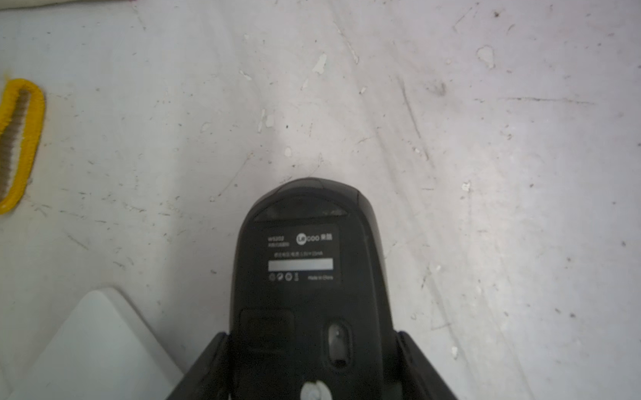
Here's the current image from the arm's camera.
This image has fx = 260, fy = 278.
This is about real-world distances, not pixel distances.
(1) Between point (599, 185) and point (233, 81), how far is it?
Solution: about 16.8 cm
(2) What's the length of the vector from point (198, 107) to point (205, 259)?
Solution: about 7.6 cm
(3) From this vantage point, how far off is the black oval mouse at (307, 269)?
Solution: about 8.3 cm
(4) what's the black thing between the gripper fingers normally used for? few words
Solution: Moving a computer's cursor
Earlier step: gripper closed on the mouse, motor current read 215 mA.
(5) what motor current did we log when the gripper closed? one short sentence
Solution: The motor current was 215 mA.
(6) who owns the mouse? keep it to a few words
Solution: Can't tell from the photo
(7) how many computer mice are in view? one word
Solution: One
(8) how far away is point (217, 314) from the black oval mouse at (307, 269)
Solution: about 7.3 cm
